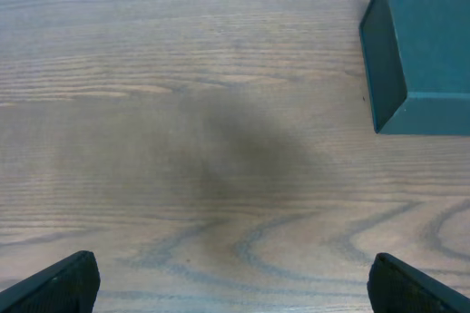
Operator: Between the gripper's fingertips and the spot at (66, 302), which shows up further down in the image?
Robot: the spot at (66, 302)
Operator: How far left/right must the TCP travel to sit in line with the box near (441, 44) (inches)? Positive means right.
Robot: 9
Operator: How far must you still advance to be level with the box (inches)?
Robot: 10
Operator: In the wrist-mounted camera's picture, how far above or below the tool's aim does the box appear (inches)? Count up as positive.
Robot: 2
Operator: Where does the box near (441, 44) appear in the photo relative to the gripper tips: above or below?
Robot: above
